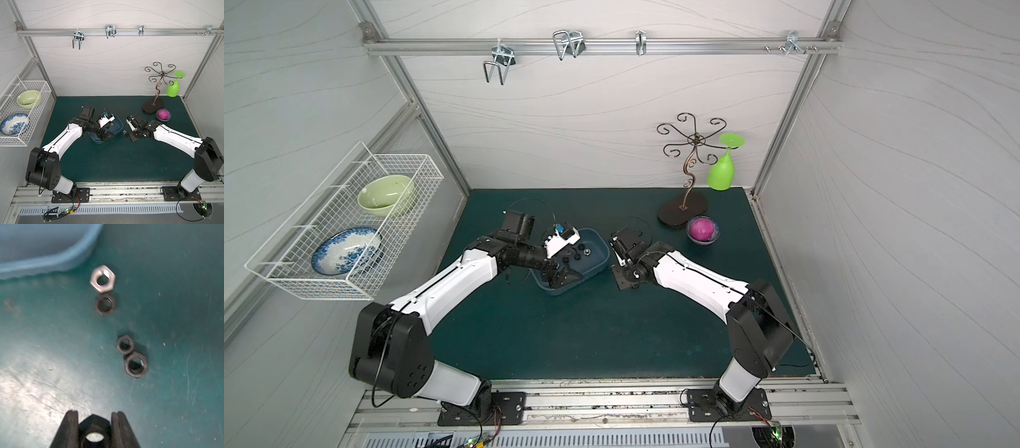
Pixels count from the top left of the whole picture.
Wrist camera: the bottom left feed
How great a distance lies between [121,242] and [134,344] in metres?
0.107

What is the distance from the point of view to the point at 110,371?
0.667 feet

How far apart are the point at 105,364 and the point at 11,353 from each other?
0.107 metres

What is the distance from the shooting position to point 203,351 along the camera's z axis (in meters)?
0.211

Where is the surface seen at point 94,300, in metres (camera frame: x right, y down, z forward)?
(-0.020, -0.038, 0.198)

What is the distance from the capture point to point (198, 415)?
0.214m

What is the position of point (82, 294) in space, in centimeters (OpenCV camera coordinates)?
(-3.4, -4.4, 19.6)

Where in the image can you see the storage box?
(22,269)

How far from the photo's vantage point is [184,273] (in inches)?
8.08

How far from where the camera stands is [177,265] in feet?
0.670

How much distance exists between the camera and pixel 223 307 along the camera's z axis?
0.211 m

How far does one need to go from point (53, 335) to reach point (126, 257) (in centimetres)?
11.6

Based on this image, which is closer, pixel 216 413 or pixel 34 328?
pixel 34 328

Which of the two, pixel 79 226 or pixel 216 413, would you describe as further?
pixel 216 413

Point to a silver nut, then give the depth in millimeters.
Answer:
(102,278), 196 millimeters

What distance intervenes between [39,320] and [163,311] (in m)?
0.138

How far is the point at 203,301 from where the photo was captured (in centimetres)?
20.9

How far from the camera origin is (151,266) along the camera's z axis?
0.202 m
